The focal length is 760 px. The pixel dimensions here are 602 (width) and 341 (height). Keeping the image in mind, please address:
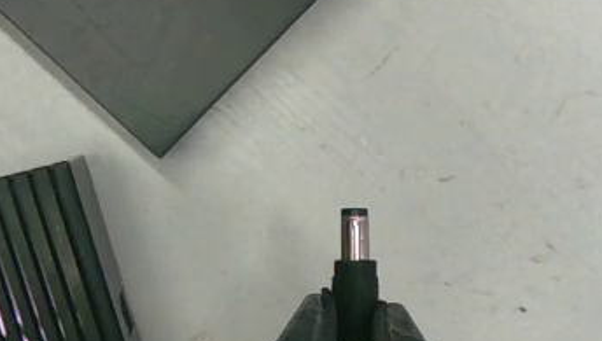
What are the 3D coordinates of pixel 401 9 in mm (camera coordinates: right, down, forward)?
(27, -42, 202)

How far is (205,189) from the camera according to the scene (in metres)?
0.20

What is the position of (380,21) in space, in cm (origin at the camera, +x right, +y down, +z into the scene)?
(2.1, -3.9, 20.1)

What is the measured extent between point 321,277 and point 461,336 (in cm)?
4.4

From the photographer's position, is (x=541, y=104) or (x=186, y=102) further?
(x=541, y=104)

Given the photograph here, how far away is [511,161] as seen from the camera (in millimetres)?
209

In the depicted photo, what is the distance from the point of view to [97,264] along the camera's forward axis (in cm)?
16.5

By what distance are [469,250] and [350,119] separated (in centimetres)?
4.9

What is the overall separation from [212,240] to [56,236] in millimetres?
43

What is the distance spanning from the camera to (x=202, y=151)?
194 mm

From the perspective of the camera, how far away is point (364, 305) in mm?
135

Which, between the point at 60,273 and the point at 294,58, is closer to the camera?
the point at 60,273

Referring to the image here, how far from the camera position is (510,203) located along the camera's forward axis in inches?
8.25

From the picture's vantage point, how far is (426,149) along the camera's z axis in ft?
0.67

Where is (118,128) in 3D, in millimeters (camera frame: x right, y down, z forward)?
(-44, -10, 191)

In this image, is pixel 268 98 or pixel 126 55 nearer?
pixel 126 55

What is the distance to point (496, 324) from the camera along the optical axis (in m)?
0.21

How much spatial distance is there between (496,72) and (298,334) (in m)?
0.12

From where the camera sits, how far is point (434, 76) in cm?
20.4

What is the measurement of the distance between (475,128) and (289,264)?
2.48 inches

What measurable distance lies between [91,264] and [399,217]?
0.08 metres
